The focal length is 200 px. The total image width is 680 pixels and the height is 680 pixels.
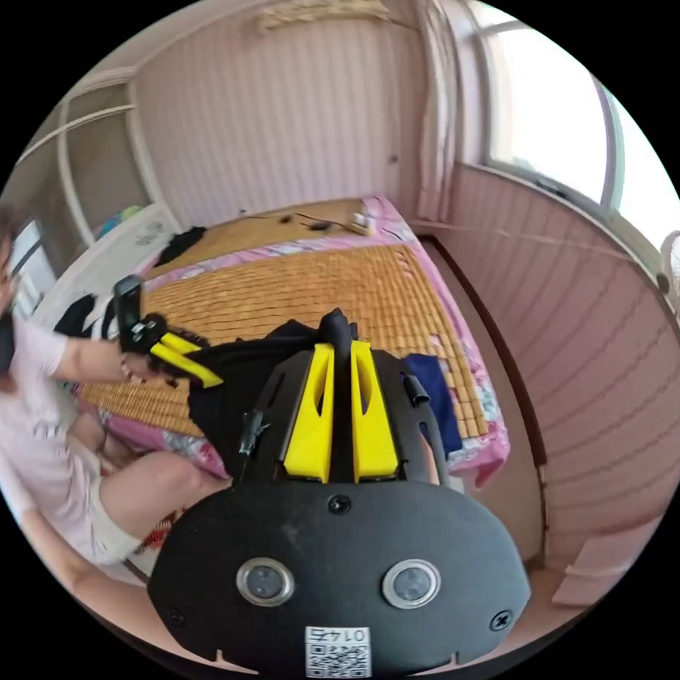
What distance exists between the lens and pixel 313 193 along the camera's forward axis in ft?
5.13

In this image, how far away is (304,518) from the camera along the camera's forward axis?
1.56 inches

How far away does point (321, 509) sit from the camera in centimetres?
4.2

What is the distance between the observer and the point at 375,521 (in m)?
0.04

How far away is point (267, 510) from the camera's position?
0.04 m

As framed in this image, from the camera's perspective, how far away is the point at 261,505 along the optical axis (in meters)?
0.04
